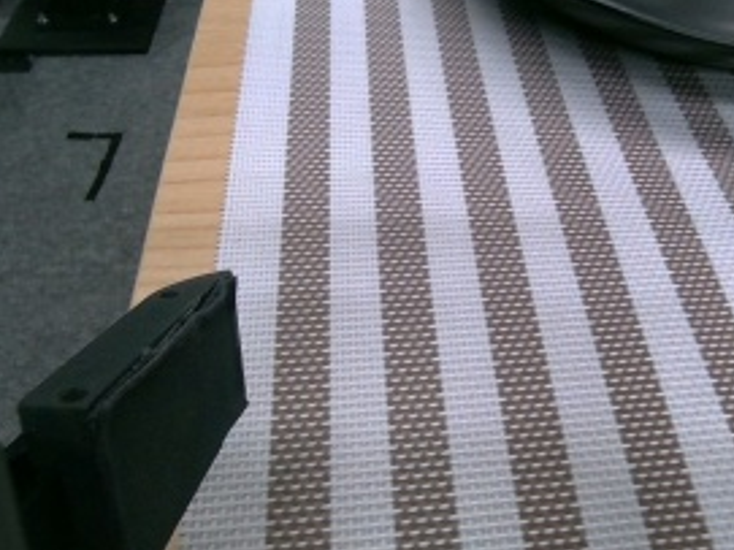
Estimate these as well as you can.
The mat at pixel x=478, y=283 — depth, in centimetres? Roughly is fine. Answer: Estimated at 13 centimetres.
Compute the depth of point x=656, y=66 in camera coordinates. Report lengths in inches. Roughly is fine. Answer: Roughly 7 inches from the viewpoint.
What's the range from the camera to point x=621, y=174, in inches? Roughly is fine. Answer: 6 inches.
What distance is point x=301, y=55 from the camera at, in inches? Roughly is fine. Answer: Around 7 inches.
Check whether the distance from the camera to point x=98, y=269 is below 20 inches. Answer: no
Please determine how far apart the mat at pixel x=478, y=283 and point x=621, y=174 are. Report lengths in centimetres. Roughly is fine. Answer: About 5 centimetres, straight-line.
